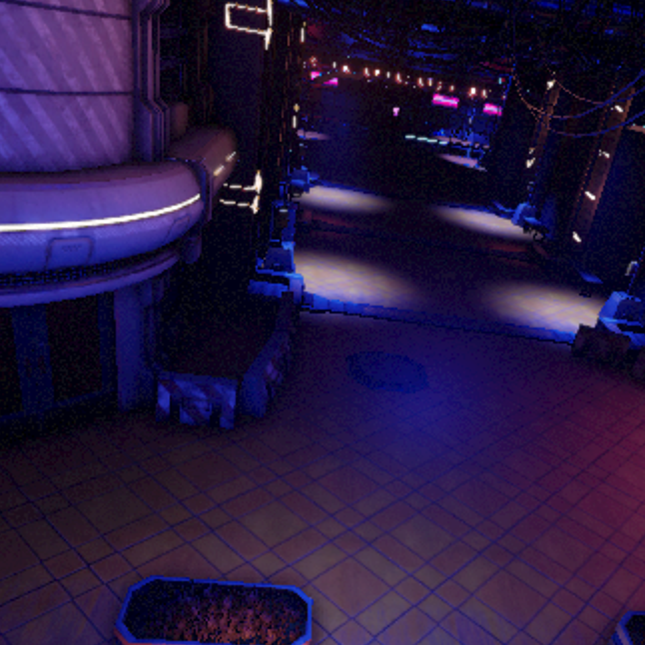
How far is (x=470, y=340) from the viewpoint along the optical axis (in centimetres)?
1837

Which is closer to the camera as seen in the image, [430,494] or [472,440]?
[430,494]

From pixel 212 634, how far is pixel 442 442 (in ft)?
23.2

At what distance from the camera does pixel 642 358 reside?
17.3 meters

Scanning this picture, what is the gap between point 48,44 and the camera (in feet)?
30.3

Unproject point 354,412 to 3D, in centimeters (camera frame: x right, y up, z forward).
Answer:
(74, -202, 1381)

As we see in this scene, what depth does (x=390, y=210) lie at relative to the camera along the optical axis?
32.1m

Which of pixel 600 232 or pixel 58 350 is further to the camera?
pixel 600 232

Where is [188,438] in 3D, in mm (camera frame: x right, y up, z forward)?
(-2484, -2260, 12201)

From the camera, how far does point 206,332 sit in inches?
654

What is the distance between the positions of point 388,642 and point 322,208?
79.1 ft

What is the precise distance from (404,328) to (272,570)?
10.4 m

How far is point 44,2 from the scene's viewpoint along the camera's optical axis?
906cm

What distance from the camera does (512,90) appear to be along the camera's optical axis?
43610 mm

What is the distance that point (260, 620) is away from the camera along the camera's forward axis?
7350 millimetres

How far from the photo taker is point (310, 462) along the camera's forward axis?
1190cm

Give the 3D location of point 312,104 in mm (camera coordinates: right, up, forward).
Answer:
(-513, 18948, 60816)

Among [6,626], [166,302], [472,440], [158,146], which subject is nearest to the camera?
[6,626]

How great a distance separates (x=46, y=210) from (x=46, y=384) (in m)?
3.82

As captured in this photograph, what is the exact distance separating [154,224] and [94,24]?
2692mm

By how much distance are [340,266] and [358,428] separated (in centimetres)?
1059

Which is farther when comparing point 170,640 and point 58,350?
point 58,350

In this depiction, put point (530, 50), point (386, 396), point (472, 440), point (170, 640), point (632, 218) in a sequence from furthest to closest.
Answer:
point (632, 218), point (530, 50), point (386, 396), point (472, 440), point (170, 640)
